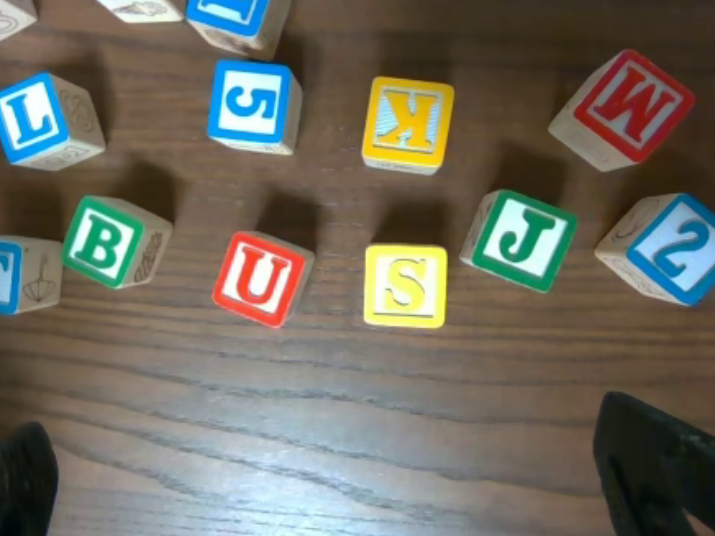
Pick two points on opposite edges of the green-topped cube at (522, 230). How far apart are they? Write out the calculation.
True size ≈ 2.9 cm
Edge pixels: (504, 277), (534, 200)
Apparent size = sqrt((534 - 504)^2 + (277 - 200)^2) = 83 px
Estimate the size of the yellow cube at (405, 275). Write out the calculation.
True size ≈ 3.1 cm
Edge pixels: (404, 327), (407, 245)
Apparent size = sqrt((407 - 404)^2 + (327 - 245)^2) = 82 px
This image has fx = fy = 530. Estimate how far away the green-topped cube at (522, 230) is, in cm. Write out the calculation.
Distance = focal length * true size / apparent size = 530 * 2.9 / 83 = 18.5 cm
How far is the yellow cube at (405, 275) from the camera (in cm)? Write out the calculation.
Distance = focal length * true size / apparent size = 530 * 3.1 / 82 = 20.0 cm
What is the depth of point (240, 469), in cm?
24.4
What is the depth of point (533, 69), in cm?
21.6
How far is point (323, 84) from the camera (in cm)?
22.8
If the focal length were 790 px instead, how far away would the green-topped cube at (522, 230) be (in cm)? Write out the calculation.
Distance = focal length * true size / apparent size = 790 * 2.9 / 83 = 27.6 cm
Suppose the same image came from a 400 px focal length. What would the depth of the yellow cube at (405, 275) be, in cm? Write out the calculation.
Distance = focal length * true size / apparent size = 400 * 3.1 / 82 = 15.1 cm
